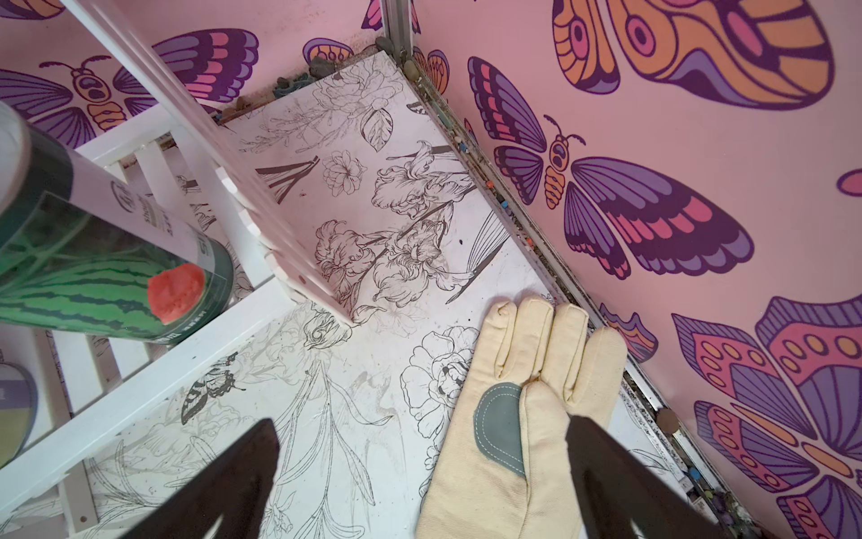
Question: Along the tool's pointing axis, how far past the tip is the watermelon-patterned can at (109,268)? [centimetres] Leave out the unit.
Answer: 5.4

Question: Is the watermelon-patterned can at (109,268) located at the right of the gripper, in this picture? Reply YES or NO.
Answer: NO.

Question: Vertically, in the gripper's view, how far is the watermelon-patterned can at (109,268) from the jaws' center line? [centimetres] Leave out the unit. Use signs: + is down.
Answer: -2.7

